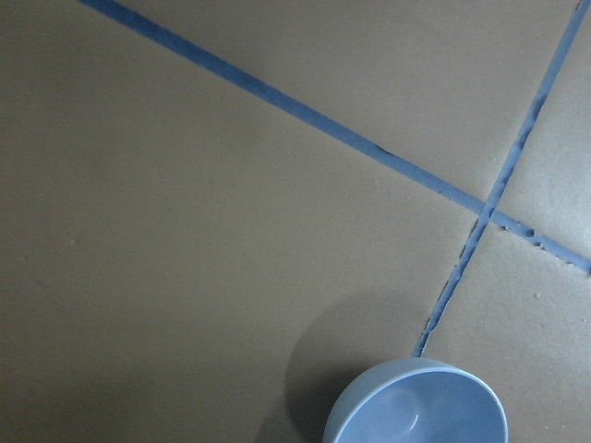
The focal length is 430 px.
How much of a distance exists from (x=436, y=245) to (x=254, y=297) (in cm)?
14.2

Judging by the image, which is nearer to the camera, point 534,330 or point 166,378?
point 166,378

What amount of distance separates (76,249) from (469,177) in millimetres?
276

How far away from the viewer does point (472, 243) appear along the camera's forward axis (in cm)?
33.1

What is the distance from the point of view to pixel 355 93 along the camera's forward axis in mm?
291

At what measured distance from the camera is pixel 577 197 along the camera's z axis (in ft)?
1.144

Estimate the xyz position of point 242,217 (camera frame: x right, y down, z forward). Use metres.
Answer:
(-0.036, -0.004, 0.285)

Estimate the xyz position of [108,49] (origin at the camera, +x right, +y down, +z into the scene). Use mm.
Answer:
(-110, -103, 252)

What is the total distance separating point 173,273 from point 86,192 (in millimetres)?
73

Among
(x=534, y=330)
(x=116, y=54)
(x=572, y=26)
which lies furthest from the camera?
(x=534, y=330)

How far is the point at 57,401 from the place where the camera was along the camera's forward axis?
276 mm

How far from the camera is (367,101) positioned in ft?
0.964

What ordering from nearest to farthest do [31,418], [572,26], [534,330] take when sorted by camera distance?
[31,418], [572,26], [534,330]

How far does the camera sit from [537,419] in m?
0.377

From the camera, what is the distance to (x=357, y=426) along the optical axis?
314 millimetres

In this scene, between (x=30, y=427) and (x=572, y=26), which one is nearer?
(x=30, y=427)

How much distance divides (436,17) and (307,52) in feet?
0.314

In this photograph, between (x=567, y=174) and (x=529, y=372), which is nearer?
(x=567, y=174)

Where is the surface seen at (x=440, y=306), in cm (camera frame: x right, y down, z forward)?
(11.2, 6.4, 33.3)

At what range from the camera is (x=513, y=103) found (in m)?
0.321

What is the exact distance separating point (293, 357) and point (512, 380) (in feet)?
0.642

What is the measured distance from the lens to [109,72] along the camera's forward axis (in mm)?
254

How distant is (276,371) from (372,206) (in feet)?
0.450
